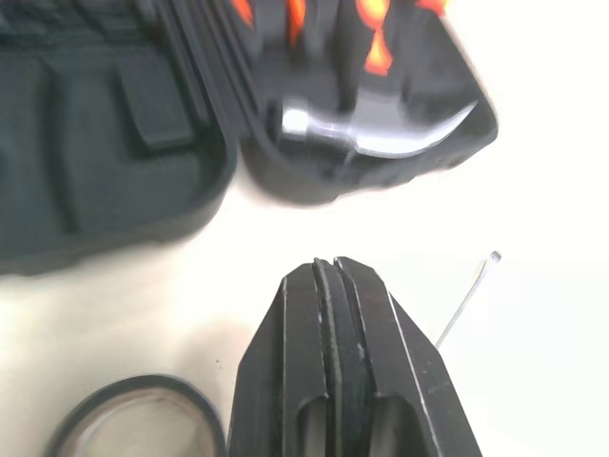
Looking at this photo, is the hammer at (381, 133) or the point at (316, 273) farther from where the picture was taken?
The hammer at (381, 133).
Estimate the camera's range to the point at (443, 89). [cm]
20.8 cm.
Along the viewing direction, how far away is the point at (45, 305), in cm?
13.7 cm.
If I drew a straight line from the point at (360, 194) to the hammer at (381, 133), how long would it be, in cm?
3.3 cm.
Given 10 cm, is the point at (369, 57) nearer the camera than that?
No.
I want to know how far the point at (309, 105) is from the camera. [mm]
175 mm.
